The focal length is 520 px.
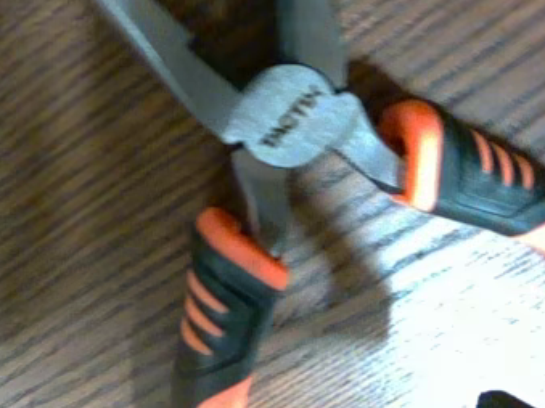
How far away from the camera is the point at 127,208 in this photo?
96 millimetres

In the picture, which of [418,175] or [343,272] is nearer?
[418,175]

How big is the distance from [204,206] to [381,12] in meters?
0.05

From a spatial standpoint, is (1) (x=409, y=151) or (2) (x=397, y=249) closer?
(1) (x=409, y=151)

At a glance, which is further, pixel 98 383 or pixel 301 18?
pixel 98 383

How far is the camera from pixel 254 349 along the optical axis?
9.2 centimetres

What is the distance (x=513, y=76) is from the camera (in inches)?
4.06

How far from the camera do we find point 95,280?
99mm

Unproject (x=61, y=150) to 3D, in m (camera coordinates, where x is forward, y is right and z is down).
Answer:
(0.091, -0.038, -0.010)

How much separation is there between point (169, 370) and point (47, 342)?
2.6 centimetres

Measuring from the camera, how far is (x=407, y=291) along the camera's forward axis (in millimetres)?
113

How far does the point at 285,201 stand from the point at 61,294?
4.8 centimetres

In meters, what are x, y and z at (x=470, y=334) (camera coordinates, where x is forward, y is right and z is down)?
(0.119, 0.043, 0.029)

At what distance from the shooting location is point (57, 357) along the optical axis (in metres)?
0.10

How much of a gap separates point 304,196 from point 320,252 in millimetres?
13

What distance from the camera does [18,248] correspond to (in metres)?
0.09

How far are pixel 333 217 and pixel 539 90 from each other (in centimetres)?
4.5

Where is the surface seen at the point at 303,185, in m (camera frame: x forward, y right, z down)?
(0.102, 0.006, -0.003)

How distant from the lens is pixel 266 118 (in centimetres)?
8.3

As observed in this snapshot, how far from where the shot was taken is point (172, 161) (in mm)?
95
